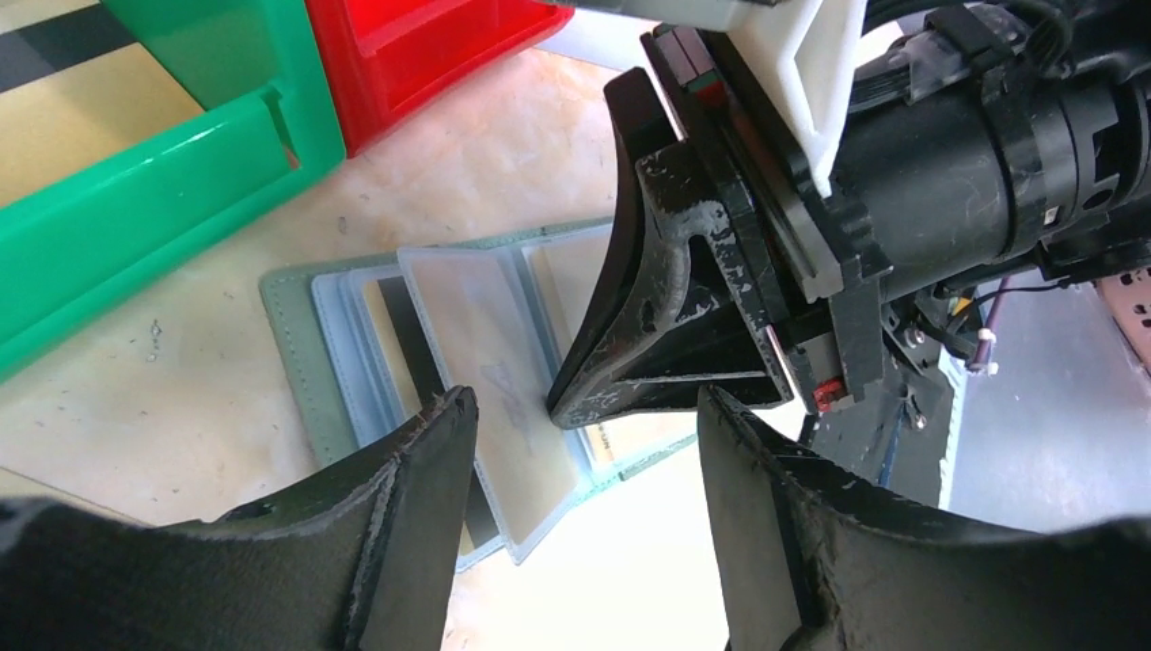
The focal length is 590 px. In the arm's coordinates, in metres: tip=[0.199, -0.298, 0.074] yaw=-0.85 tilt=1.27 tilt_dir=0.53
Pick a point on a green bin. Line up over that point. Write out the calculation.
Green bin: at (113, 224)
Spot straight below the gripper: (510, 427)
Offset right in the image ≈ -0.106 m
Offset up in the image ≈ 0.028 m
Image right, in the arm's axes = (cos(yaw), sin(yaw)) = (cos(-0.85), sin(-0.85)) = (0.660, -0.751)
Image up, in the arm's axes = (-sin(yaw), cos(yaw)) = (0.751, 0.660)
Move = offset right * image right + offset up * image up = -0.106 * (0.660, -0.751) + 0.028 * (0.751, 0.660) = (-0.049, 0.098) m
Goal = tip + move = (0.199, -0.298) + (-0.049, 0.098) = (0.150, -0.200) m
Length of the move = sqrt((-0.049)^2 + 0.098^2) = 0.110 m
Lined up already (within 0.02 m)? 0.110 >= 0.02, so no
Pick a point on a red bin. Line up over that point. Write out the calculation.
Red bin: at (401, 46)
Spot straight below the gripper: (510, 427)
Offset right in the image ≈ -0.055 m
Offset up in the image ≈ 0.098 m
Image right, in the arm's axes = (cos(yaw), sin(yaw)) = (cos(-0.85), sin(-0.85)) = (0.660, -0.751)
Image up, in the arm's axes = (-sin(yaw), cos(yaw)) = (0.751, 0.660)
Move = offset right * image right + offset up * image up = -0.055 * (0.660, -0.751) + 0.098 * (0.751, 0.660) = (0.037, 0.106) m
Goal = tip + move = (0.199, -0.298) + (0.037, 0.106) = (0.236, -0.192) m
Length of the move = sqrt(0.037^2 + 0.106^2) = 0.112 m
Lined up already (within 0.02 m)? 0.112 >= 0.02, so no
